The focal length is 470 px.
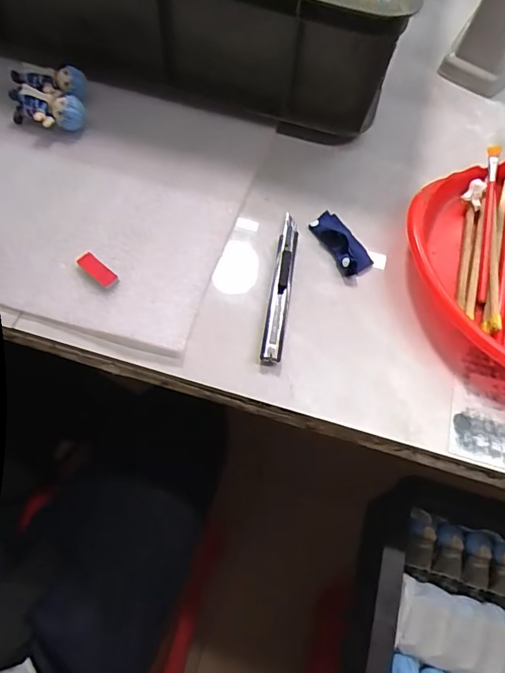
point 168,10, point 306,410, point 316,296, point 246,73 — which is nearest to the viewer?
point 306,410

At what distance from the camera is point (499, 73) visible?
1.617ft

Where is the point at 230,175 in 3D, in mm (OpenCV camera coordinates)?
(-20, -148, 429)

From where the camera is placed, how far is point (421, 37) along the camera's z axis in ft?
1.80

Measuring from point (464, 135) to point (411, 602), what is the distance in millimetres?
460

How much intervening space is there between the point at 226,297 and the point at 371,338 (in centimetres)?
11.7

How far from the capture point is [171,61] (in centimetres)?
48.2

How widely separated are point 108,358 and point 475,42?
1.602ft

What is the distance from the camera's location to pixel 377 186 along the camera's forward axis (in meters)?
0.43

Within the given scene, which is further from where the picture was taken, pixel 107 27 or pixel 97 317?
pixel 107 27

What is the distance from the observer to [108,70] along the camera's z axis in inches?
18.10

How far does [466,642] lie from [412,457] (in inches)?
8.69

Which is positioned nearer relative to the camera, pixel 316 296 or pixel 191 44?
pixel 316 296

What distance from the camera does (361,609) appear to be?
0.48 metres

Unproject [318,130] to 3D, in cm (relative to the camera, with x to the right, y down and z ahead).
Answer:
(6.3, -20.0, 45.4)

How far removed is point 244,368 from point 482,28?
1.436 feet

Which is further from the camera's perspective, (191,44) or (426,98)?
(426,98)

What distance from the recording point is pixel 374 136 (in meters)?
0.46

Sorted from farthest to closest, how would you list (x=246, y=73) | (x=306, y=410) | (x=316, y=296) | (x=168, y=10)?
(x=246, y=73) → (x=168, y=10) → (x=316, y=296) → (x=306, y=410)

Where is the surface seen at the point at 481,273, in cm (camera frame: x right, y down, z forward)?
(18.7, -5.2, 38.4)

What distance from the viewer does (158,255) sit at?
382 millimetres

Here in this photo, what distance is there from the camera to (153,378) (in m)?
0.34

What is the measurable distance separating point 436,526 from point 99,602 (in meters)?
0.33
